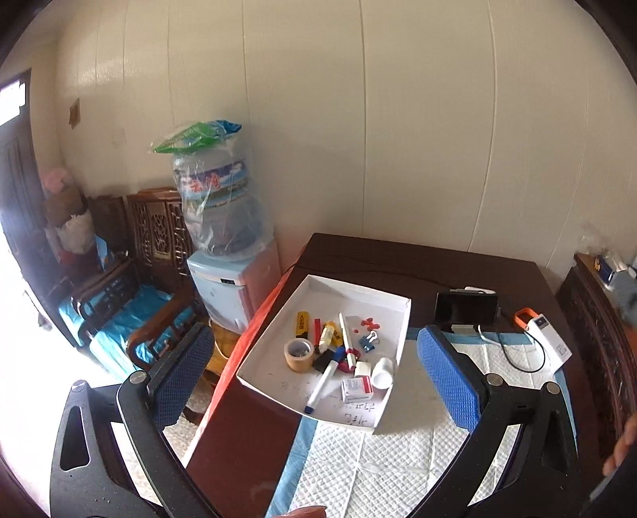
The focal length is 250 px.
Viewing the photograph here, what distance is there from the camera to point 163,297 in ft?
3.631

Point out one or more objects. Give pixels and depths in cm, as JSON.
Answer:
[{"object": "quilted white mat", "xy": [378, 466], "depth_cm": 26.0}, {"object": "white tray", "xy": [275, 333], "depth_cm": 48.0}, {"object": "small red-and-white box", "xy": [357, 389], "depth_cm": 35.0}, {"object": "tape roll", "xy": [299, 354], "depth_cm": 41.9}, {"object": "white bottle", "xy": [381, 373], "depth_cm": 34.9}, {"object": "stand", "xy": [465, 309], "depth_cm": 45.3}]

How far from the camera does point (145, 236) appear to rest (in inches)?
42.30

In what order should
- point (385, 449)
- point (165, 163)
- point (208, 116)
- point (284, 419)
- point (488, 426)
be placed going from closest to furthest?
point (488, 426) → point (385, 449) → point (284, 419) → point (208, 116) → point (165, 163)

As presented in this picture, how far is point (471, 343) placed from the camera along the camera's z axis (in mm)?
426

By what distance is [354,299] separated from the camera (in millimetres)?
562

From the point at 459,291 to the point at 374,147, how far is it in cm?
46.7

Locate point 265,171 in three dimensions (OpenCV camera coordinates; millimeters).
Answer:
(-173, -311, 803)

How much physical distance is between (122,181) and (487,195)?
68.98 inches

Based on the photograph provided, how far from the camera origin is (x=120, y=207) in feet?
3.515

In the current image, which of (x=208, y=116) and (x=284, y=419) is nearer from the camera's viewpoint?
(x=284, y=419)

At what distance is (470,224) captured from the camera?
686 millimetres

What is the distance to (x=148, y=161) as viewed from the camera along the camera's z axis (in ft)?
3.039

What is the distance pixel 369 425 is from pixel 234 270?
0.593 metres

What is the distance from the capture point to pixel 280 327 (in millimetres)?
494

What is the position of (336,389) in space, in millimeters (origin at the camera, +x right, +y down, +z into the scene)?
(37, 221, 381)

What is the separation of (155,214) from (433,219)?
1195 millimetres

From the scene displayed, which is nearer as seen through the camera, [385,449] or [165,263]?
[385,449]
